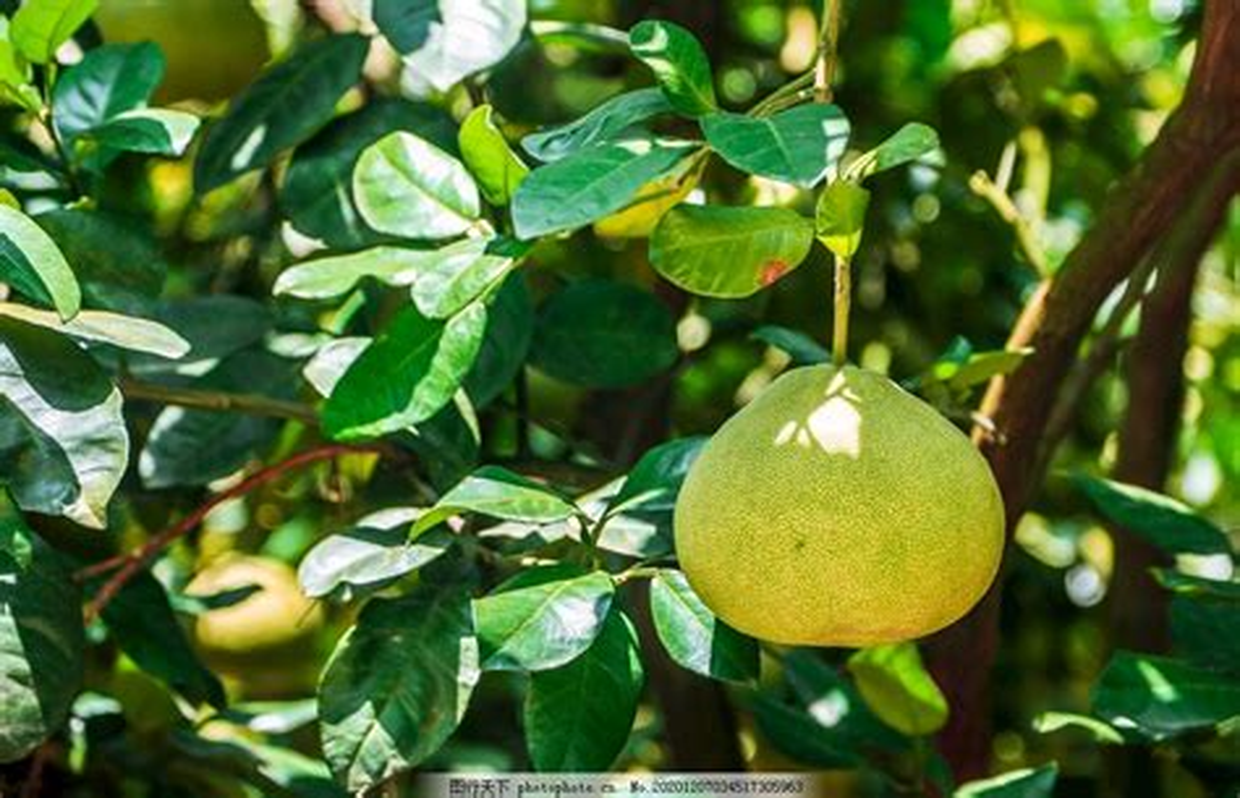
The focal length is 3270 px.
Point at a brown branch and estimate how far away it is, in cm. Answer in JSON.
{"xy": [194, 519], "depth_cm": 184.1}
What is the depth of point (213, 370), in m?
1.955
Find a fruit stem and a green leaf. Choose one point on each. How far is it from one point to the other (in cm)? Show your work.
Fruit stem: at (841, 307), depth ~ 148.2 cm
Green leaf: at (398, 686), depth ~ 163.5 cm
Gap in the image plane ~ 28.0 cm
Depth gap = 163.5 - 148.2 = 15.3 cm
Straight-line distance = sqrt(gap in the image plane**2 + depth gap**2) = sqrt(28.0**2 + 15.3**2) = 31.9 cm
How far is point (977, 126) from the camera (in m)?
2.398
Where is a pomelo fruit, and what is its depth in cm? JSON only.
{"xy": [838, 514], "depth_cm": 141.7}
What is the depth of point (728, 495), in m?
1.441
